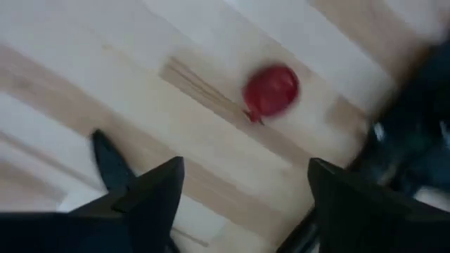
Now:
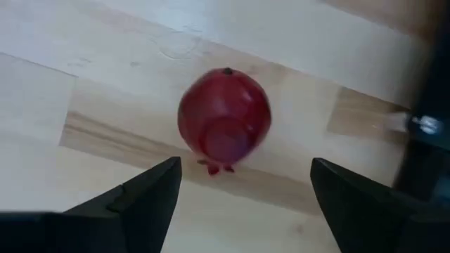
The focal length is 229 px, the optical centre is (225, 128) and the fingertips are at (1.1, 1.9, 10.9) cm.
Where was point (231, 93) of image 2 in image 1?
[283, 78]
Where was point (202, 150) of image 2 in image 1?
[256, 104]
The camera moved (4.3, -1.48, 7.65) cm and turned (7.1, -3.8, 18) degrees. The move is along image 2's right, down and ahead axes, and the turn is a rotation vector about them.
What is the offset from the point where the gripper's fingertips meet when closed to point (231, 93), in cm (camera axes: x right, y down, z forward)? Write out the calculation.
In image 1: (283, 78)
Lens distortion: small
Without the rotation = (283, 78) rotated by (-7.1, 3.8, -18) degrees = (284, 88)
Disparity in x = 284 - 231 = 53 px
Pixels from centre = 284 - 225 = 59 px
Depth = (focal length · move right - pixels from centre · move ahead) / disparity = (229 · 4.3 - 59 · 7.65) / 53 = (984.7 - 451.35) / 53 = 533.35 / 53 = 10.1 cm
Right of the camera = (x - centre x) · depth / focal length = (231 - 225) · 10.1 / 229 = 0.3 cm
Down from the camera = (y - centre y) · depth / focal length = (93 - 128) · 10.1 / 229 = -1.5 cm
Offset = (right, down, depth) - fingertips = (0.3, -1.5, 10.1) - (1.1, 1.9, 10.9) = (-0.8, -3.4, -0.8) cm
Would closing now pinch that exact spot? no
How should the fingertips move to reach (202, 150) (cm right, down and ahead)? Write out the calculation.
In image 1: (256, 104)
Lens distortion: small
Without the rotation = (256, 104) rotated by (-7.1, 3.8, -18) degrees = (267, 121)
Disparity in x = 267 - 202 = 65 px
Pixels from centre = 267 - 225 = 42 px
Depth = (focal length · move right - pixels from centre · move ahead) / disparity = (229 · 4.3 - 42 · 7.65) / 65 = (984.7 - 321.3) / 65 = 663.4 / 65 = 10.2 cm
Right of the camera = (x - centre x) · depth / focal length = (202 - 225) · 10.2 / 229 = -1.0 cm
Down from the camera = (y - centre y) · depth / focal length = (150 - 128) · 10.2 / 229 = 1.0 cm
Offset = (right, down, depth) - fingertips = (-1.0, 1.0, 10.2) - (1.1, 1.9, 10.9) = (-2.1, -0.9, -0.7) cm
Would closing now pinch that exact spot? maybe
